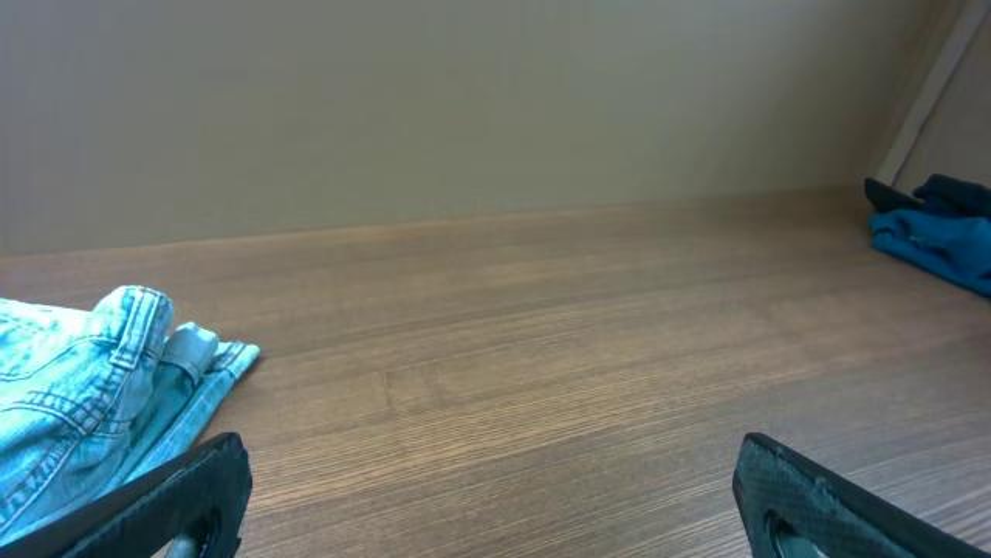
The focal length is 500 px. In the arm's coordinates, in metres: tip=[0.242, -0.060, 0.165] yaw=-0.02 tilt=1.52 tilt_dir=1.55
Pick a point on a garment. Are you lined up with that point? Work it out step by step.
Garment: at (112, 392)
Where the gripper would land if lowered vertically: below the picture
Error right in the picture ~ -0.201 m
Error up in the picture ~ 0.138 m
Picture right, in the arm's axes = (cos(yaw), sin(yaw)) = (cos(-0.02), sin(-0.02)) = (1.000, -0.020)
Picture up, in the arm's axes = (-sin(yaw), cos(yaw)) = (0.020, 1.000)
Move = error right * picture right + error up * picture up = -0.201 * (1.000, -0.020) + 0.138 * (0.020, 1.000) = (-0.198, 0.142) m
New position = tip + move = (0.242, -0.060) + (-0.198, 0.142) = (0.044, 0.082) m
Distance to move = sqrt((-0.198)**2 + 0.142**2) = 0.244 m
Lined up (within 0.02 m)? 0.244 >= 0.02, so no
